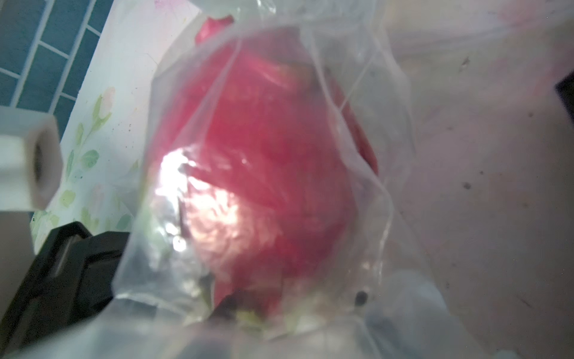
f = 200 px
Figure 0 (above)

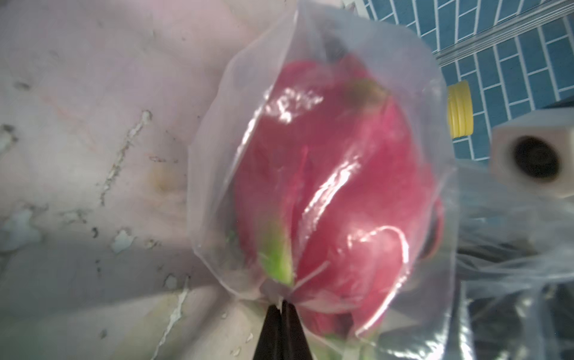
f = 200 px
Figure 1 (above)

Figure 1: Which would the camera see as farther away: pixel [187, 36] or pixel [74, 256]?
Pixel [187, 36].
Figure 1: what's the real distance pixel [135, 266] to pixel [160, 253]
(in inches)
0.4 inches.
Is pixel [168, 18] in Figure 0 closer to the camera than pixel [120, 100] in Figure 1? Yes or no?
No.
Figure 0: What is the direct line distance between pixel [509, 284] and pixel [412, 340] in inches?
2.0 inches.
